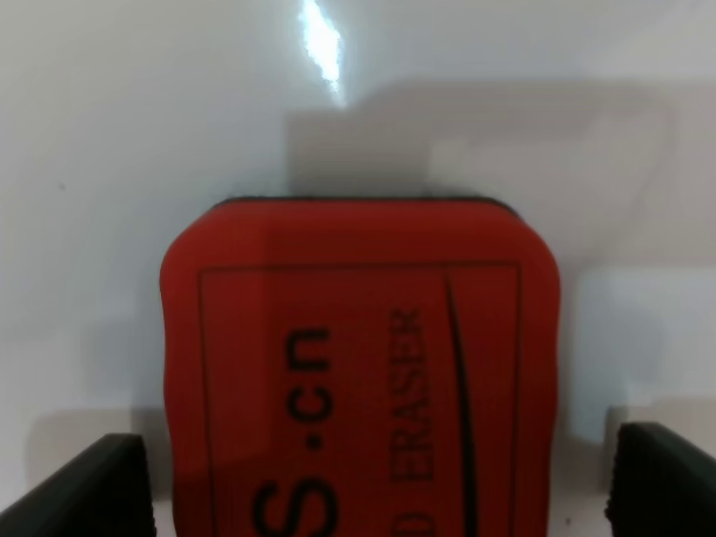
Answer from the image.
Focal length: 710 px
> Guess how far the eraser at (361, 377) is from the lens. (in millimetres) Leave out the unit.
94
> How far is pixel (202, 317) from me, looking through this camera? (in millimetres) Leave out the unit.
92
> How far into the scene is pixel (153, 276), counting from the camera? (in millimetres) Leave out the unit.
112
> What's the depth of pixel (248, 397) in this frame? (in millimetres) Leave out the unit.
94
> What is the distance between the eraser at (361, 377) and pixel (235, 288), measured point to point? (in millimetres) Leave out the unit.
20
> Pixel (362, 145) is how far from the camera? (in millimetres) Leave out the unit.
108
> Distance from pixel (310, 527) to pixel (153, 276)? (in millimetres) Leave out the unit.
45
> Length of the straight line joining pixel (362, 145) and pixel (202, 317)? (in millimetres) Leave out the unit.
36
